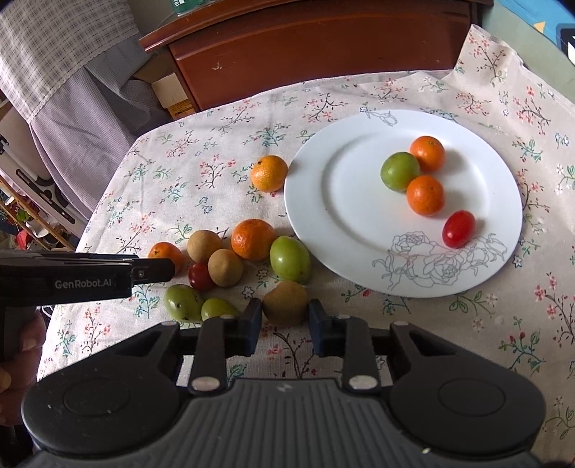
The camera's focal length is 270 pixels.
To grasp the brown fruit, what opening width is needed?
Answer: 0.027 meters
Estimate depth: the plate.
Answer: 0.194 meters
